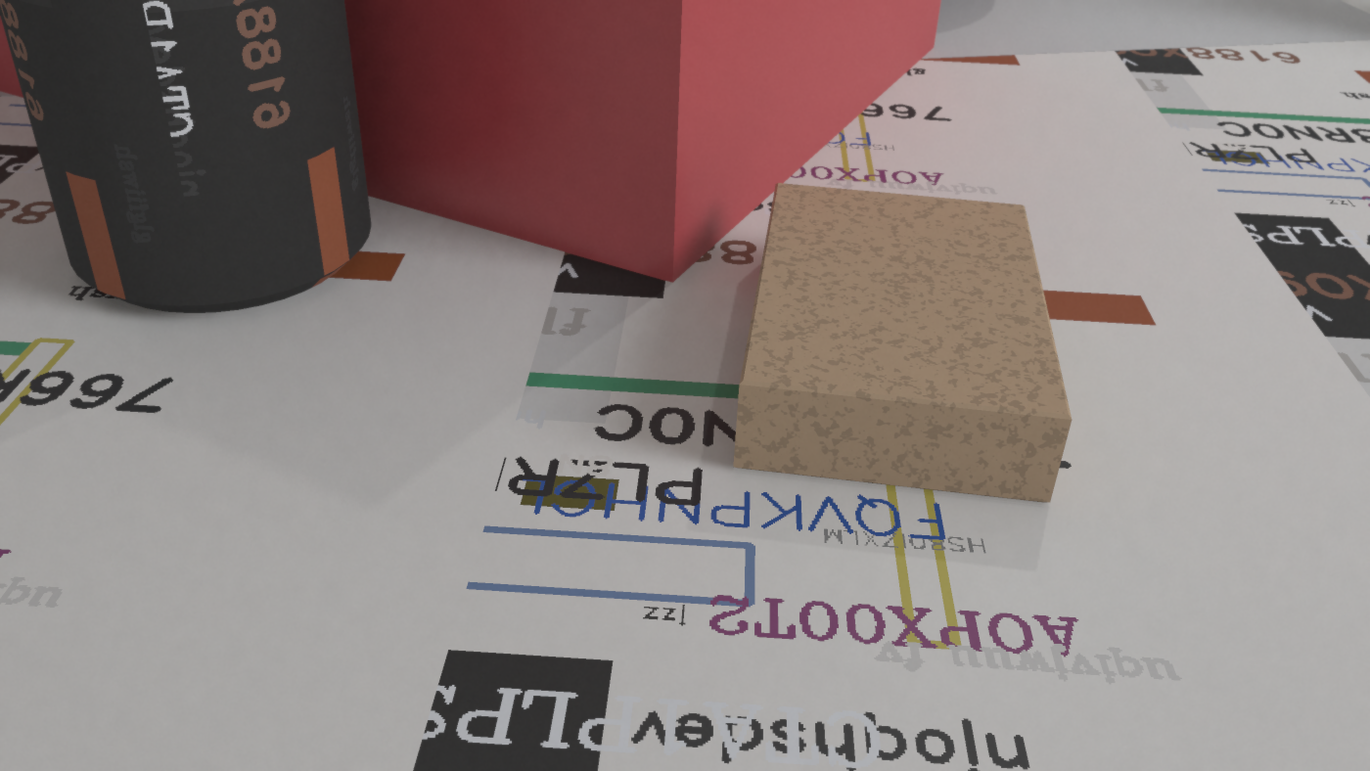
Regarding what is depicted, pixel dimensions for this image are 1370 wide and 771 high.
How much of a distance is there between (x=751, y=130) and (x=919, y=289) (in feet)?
0.328

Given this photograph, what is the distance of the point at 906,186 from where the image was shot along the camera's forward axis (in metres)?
0.432

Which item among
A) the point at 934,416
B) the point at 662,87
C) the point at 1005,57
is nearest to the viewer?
the point at 934,416

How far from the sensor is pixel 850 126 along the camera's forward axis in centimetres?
47.7

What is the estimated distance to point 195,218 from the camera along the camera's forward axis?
0.321 meters

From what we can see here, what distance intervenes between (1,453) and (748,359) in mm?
179

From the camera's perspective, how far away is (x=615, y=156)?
1.161ft

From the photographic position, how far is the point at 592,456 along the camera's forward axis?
0.965 ft

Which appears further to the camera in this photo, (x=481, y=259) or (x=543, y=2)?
(x=481, y=259)

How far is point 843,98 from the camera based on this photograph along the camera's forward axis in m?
0.463

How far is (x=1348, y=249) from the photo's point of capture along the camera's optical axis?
403mm

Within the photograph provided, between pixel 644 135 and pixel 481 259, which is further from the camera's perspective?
pixel 481 259

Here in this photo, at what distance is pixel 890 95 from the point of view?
50.7 centimetres

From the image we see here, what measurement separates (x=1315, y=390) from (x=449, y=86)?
26.4 centimetres

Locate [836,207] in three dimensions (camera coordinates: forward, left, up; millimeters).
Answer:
(356, -45, 52)

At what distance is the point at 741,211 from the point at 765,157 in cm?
2.2

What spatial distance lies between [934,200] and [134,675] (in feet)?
0.817

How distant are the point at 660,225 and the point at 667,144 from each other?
2.6cm

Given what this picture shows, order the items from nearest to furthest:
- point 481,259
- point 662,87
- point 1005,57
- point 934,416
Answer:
point 934,416, point 662,87, point 481,259, point 1005,57

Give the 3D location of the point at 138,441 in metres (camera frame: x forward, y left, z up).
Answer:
(0.293, 0.132, -0.014)

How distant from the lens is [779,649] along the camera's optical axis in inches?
9.59

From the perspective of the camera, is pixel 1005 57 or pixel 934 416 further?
pixel 1005 57

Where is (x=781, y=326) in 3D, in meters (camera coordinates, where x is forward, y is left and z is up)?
(0.299, -0.024, 0.015)
